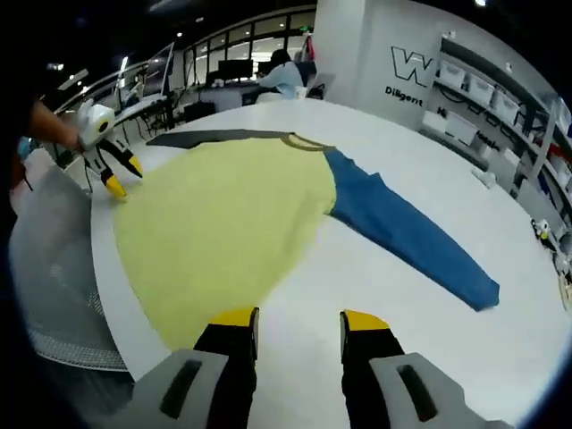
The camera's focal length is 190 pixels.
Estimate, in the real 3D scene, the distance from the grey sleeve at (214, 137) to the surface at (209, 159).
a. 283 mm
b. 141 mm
b. 141 mm
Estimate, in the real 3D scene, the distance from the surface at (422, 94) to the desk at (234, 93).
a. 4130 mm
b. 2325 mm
b. 2325 mm
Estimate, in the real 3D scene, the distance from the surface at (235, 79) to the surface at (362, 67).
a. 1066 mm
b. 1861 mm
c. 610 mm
b. 1861 mm
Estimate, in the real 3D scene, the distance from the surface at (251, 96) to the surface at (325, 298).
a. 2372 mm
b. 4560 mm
a. 2372 mm
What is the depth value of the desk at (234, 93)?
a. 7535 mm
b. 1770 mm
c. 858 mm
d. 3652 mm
b. 1770 mm
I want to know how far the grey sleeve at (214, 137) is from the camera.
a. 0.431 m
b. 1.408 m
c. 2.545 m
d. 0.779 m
a. 0.431 m
